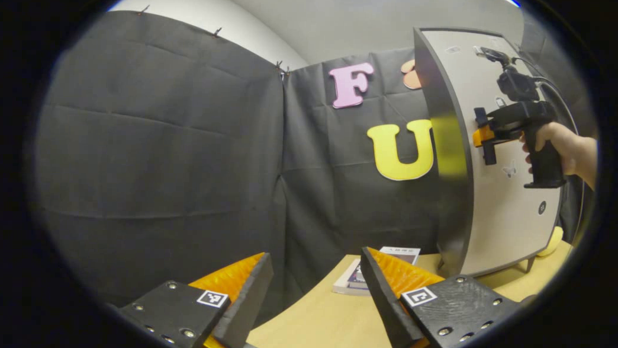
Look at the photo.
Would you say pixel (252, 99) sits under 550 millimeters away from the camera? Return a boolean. false
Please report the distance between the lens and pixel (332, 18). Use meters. It's about 1.512 meters away.
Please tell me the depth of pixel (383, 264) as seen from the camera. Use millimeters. 112 millimeters.
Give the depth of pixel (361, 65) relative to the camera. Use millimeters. The depth is 985 millimeters.
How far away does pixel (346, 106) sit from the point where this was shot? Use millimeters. Its depth is about 1014 millimeters.
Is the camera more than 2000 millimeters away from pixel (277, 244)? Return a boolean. false
